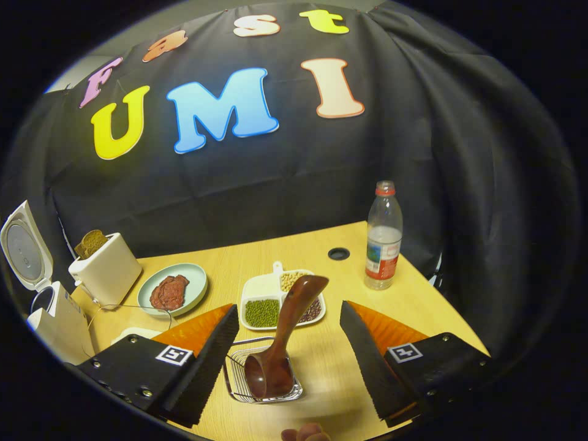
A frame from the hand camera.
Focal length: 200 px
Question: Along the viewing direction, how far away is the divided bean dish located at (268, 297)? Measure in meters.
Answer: Approximately 0.348 meters.

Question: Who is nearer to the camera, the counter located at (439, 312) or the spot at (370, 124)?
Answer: That would be the counter located at (439, 312).

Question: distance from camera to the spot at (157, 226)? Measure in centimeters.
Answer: Maybe 59.7 centimeters.

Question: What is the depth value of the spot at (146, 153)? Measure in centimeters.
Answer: About 49.3 centimeters from the camera.

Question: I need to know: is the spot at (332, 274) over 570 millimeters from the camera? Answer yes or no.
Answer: no

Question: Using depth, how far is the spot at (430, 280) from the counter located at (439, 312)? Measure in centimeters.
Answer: About 52.0 centimeters.

